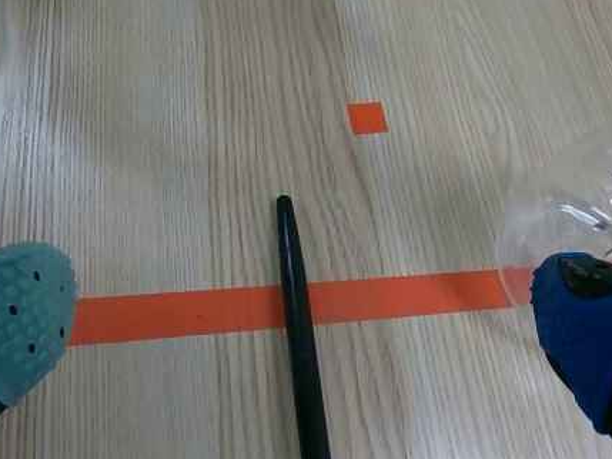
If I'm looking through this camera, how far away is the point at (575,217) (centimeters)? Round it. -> About 21 centimeters
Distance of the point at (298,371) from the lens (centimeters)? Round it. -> About 23 centimeters
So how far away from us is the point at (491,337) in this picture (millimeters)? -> About 251 millimeters
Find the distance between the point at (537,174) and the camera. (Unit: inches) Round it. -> About 12 inches
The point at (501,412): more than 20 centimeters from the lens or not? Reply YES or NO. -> YES
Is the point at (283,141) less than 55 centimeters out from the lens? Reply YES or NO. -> YES
